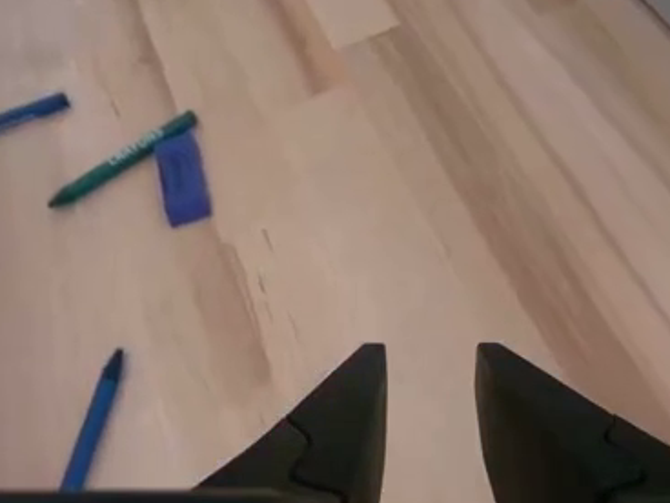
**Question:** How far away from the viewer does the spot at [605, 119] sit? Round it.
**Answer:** ~28 centimetres

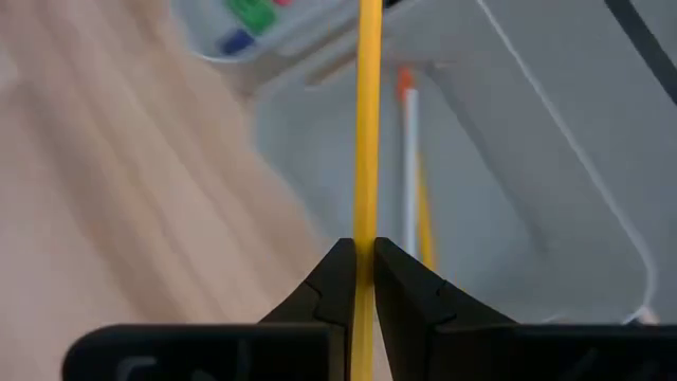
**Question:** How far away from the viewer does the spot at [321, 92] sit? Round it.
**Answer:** ~20 centimetres

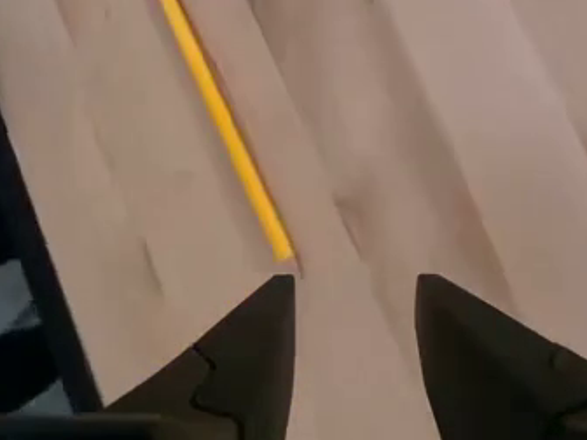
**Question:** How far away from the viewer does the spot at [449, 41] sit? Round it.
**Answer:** ~21 centimetres

